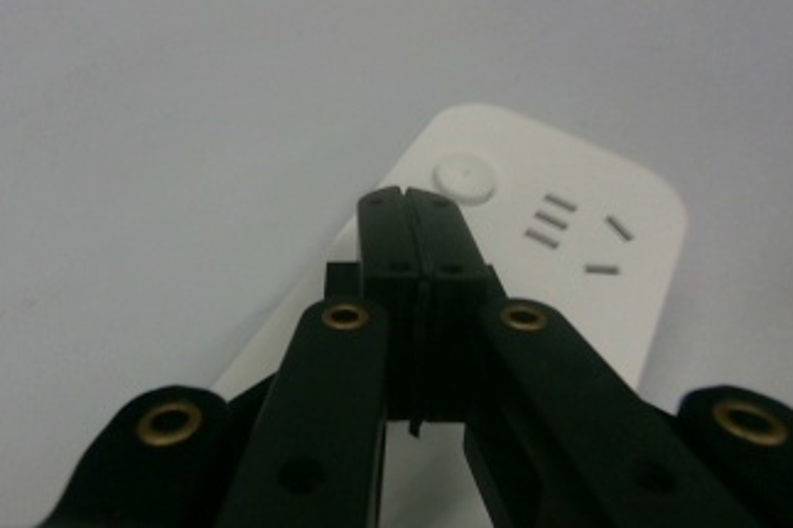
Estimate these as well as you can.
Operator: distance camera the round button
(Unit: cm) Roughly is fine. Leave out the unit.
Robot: 13
